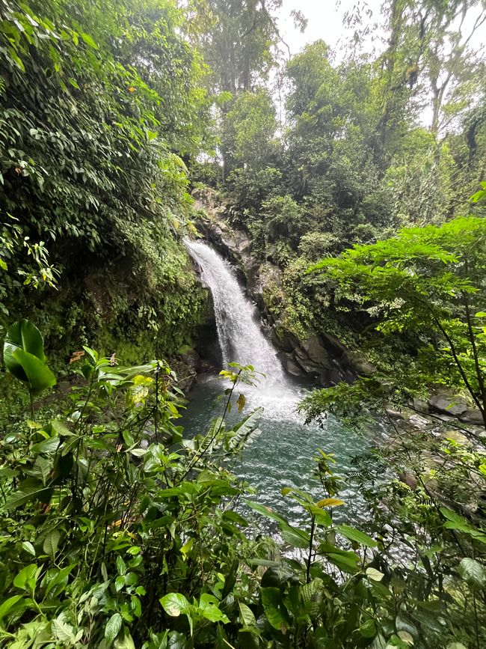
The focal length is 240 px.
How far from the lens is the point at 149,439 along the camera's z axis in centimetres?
119

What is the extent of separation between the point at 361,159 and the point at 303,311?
8.07 meters

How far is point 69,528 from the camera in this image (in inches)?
37.5

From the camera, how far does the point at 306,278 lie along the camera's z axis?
8922 millimetres

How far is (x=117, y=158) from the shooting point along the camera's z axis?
13.2ft

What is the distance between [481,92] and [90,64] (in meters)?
16.0

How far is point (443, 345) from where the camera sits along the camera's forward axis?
3965 mm

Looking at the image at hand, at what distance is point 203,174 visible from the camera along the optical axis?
46.2 feet

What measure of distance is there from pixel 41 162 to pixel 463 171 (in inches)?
637

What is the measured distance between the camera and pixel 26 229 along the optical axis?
9.70 ft

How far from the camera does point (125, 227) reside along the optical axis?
4199 millimetres

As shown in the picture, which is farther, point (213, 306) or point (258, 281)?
point (258, 281)

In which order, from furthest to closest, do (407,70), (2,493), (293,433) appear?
(407,70) → (293,433) → (2,493)

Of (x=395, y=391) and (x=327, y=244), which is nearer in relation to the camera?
(x=395, y=391)

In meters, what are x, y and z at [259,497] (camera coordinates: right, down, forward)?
(0.23, 2.48, 3.46)

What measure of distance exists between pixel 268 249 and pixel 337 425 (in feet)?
25.2

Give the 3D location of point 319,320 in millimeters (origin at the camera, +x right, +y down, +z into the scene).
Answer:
(2851, -139, 8945)

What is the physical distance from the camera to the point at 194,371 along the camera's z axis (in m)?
8.05

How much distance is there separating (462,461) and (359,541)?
86.6 inches

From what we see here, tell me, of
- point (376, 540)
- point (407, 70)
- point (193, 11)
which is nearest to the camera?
point (376, 540)

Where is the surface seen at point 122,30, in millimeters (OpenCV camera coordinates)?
(-2061, -5046, 4129)

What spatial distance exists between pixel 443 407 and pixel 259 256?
8.17 m

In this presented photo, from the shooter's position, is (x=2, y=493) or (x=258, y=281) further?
(x=258, y=281)
